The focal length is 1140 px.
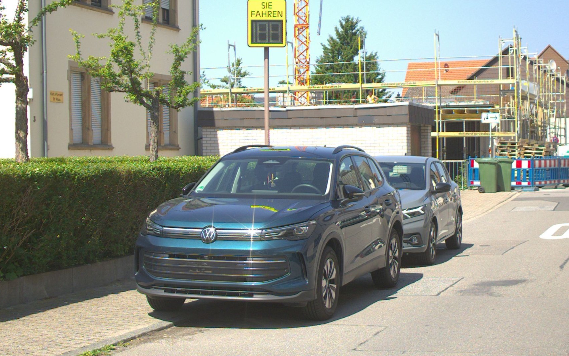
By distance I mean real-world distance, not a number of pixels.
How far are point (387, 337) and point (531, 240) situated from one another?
35.2 ft

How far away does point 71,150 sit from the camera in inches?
1040

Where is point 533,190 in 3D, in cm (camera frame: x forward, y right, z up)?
(3630, 794, -41)

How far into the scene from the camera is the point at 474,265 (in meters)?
15.8

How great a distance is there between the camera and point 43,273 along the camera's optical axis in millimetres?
11406

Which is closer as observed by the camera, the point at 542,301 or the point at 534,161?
the point at 542,301

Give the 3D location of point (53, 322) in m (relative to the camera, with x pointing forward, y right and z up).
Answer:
(10.57, -2.14, -1.33)

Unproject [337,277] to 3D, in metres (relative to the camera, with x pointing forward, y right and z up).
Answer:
(10.77, 0.50, -0.93)

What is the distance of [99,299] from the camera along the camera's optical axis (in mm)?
12027

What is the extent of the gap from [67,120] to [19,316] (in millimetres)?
15880

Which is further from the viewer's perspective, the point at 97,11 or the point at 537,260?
the point at 97,11

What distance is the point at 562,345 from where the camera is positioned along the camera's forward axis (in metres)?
9.37

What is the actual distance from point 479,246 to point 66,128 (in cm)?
1121

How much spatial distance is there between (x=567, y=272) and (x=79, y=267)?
639cm

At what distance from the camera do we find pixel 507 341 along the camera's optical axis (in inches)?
374

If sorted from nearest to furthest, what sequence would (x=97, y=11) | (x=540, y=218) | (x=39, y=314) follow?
1. (x=39, y=314)
2. (x=540, y=218)
3. (x=97, y=11)

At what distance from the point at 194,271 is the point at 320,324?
133cm

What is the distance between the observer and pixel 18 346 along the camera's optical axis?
30.5 ft

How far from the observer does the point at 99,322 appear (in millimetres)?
10636

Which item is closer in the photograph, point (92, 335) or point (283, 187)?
point (92, 335)

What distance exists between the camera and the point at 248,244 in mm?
10209

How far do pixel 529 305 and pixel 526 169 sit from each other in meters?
30.1

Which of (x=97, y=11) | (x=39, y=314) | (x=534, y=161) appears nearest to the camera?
(x=39, y=314)
